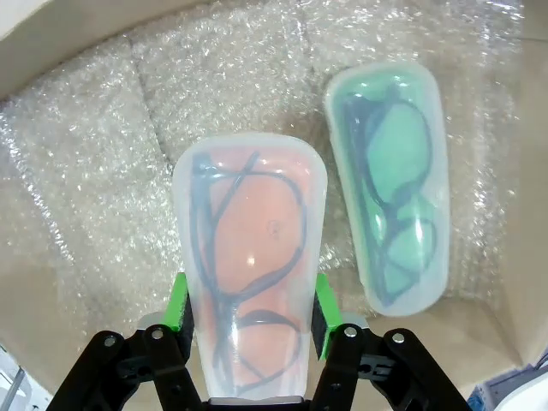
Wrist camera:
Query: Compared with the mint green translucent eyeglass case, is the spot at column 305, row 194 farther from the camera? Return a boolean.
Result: False
